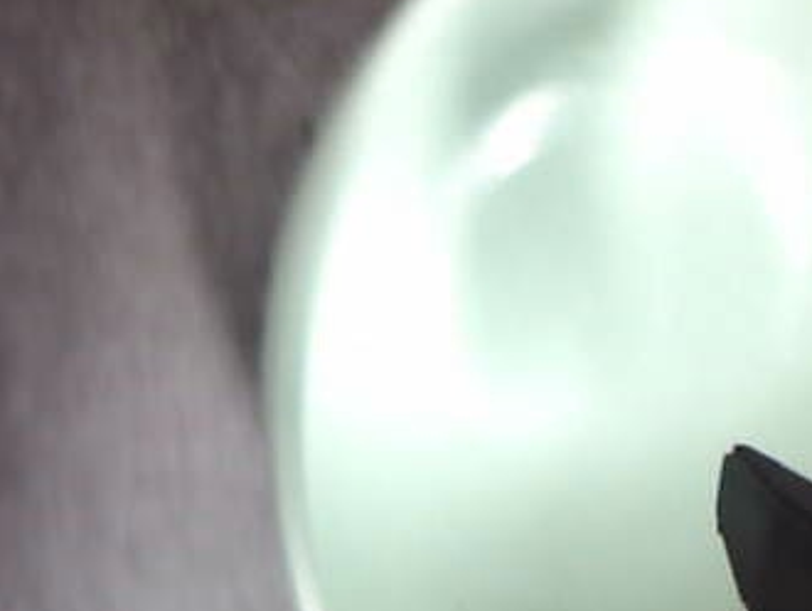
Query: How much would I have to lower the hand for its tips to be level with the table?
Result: ~4.8 centimeters
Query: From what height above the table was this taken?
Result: ~16.4 centimeters
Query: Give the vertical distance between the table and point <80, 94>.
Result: ~0.0 centimeters
